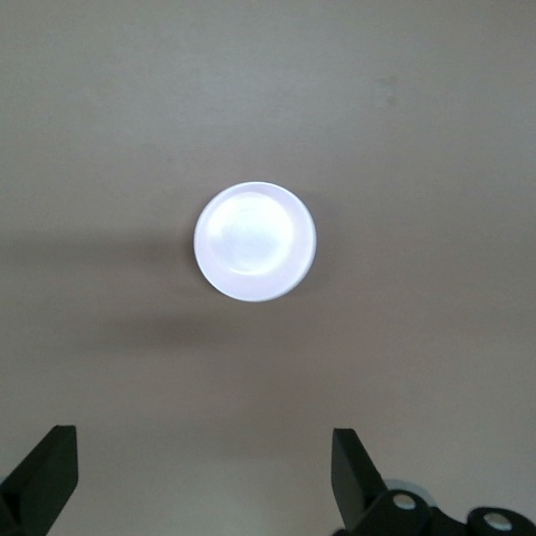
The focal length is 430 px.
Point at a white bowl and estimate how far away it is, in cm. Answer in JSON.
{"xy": [256, 237], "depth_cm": 46.4}
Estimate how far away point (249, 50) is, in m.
0.415
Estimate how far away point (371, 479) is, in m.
0.115
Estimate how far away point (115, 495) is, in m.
0.537
